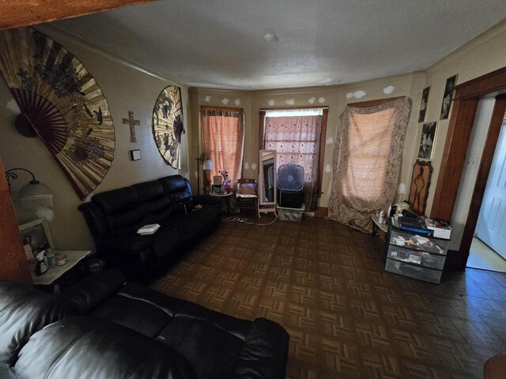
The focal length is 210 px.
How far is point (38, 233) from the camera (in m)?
1.757
